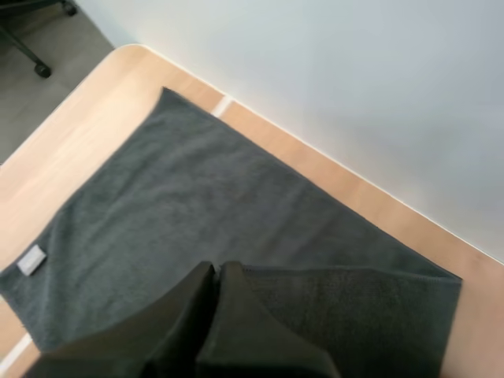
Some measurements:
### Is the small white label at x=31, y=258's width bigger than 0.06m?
No.

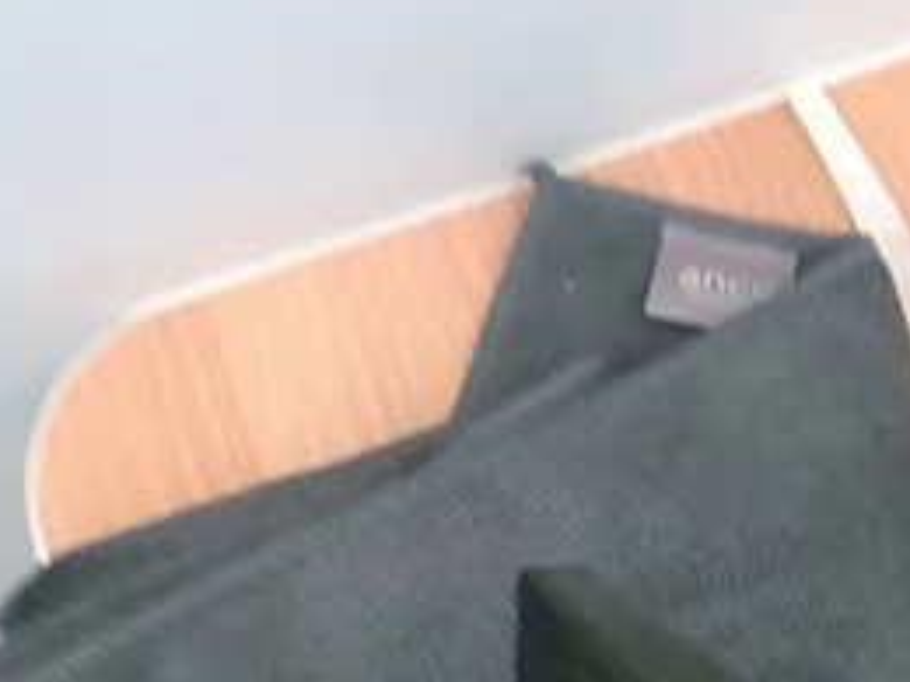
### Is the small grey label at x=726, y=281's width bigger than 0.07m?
No.

